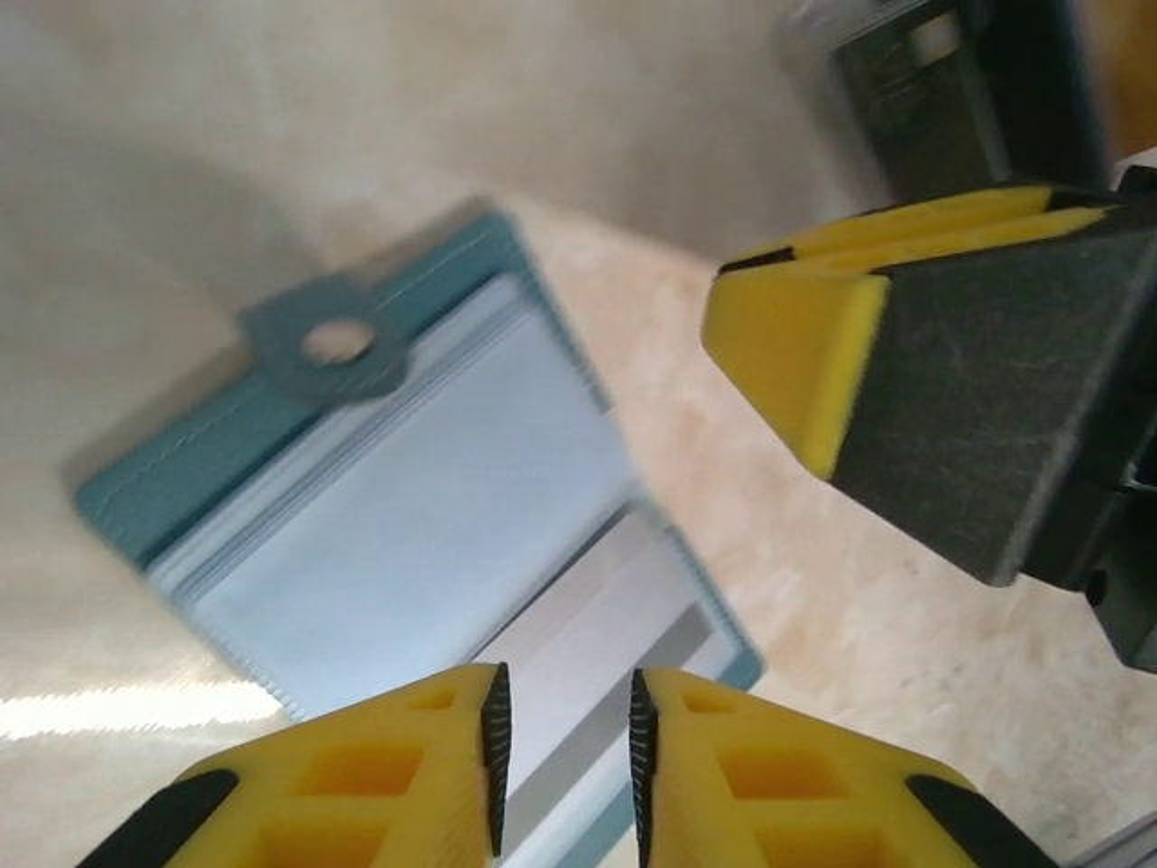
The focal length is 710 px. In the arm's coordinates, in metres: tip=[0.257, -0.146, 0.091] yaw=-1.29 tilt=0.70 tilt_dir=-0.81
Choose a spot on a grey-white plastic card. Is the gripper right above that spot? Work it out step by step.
Grey-white plastic card: at (606, 624)
Spot straight below the gripper: (358, 550)
Offset right in the picture ≈ 0.067 m
Offset up in the picture ≈ -0.033 m
Picture right, in the arm's axes = (cos(yaw), sin(yaw)) = (cos(-1.29), sin(-1.29)) = (0.277, -0.961)
Picture up, in the arm's axes = (-sin(yaw), cos(yaw)) = (0.961, 0.277)
Move = offset right * picture right + offset up * picture up = 0.067 * (0.277, -0.961) + (-0.033) * (0.961, 0.277) = (-0.013, -0.074) m
Target = tip + move = (0.257, -0.146) + (-0.013, -0.074) = (0.244, -0.220) m
Length of the move = sqrt((-0.013)^2 + (-0.074)^2) = 0.075 m
Lined up (within 0.02 m)? 0.075 >= 0.02, so no
